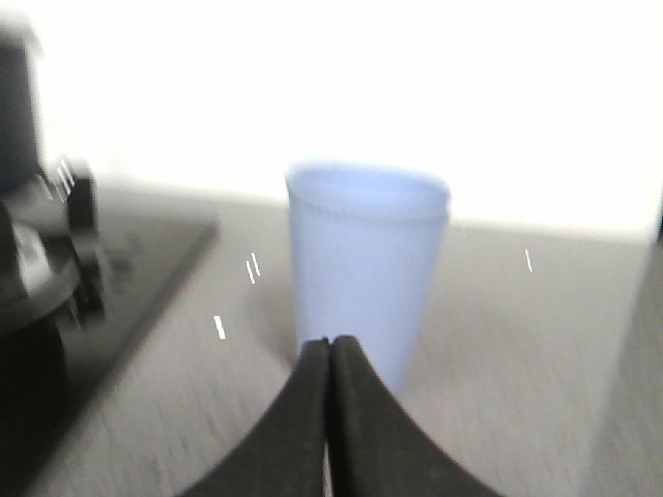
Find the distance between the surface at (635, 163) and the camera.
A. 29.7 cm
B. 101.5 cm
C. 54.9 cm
C
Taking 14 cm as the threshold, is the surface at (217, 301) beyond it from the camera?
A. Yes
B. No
A
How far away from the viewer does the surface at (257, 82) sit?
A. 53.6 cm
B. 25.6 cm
A
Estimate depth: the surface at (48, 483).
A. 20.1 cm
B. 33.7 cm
A
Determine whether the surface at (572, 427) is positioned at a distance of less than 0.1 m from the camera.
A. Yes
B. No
B
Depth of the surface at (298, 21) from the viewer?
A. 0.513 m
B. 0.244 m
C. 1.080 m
A
